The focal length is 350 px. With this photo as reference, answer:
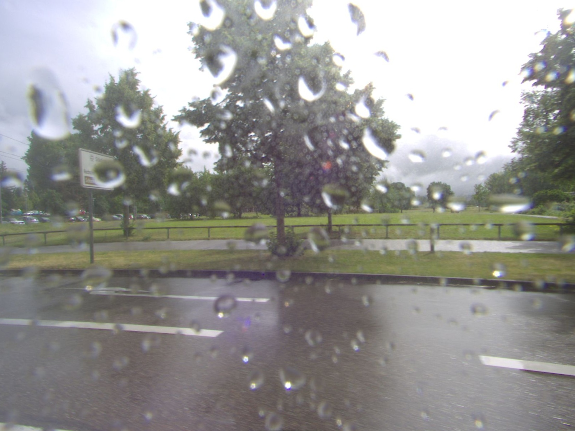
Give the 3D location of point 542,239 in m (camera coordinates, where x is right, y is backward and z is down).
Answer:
(10.36, -14.40, 0.94)

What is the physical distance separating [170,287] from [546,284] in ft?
25.0

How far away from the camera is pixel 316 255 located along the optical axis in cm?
1184

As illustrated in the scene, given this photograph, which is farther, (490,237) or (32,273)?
(490,237)

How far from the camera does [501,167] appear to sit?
17572 millimetres

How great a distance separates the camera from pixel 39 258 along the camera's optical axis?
12070 mm

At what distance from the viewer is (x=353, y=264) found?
9922 mm

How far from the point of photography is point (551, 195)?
57.0 m

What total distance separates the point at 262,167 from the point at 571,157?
29.3 feet

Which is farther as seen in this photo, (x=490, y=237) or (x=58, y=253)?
(x=490, y=237)

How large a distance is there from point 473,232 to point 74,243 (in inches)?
816

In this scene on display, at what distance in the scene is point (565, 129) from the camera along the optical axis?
30.4 ft

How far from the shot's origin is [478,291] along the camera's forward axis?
6699mm

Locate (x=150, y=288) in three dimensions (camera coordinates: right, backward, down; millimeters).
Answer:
(-2864, -7337, 1471)

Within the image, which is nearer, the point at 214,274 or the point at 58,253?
the point at 214,274

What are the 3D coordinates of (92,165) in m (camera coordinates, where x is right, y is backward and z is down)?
(-6.10, -10.99, -1.49)

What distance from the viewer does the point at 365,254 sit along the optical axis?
39.3ft

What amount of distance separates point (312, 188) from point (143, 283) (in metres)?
11.7

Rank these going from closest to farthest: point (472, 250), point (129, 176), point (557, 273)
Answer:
point (557, 273), point (472, 250), point (129, 176)

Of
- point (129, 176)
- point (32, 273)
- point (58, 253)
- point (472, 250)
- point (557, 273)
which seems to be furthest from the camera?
point (129, 176)

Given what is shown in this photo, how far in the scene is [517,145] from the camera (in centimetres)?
1789

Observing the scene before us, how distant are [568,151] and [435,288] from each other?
5.05m

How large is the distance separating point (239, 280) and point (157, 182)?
1564 cm
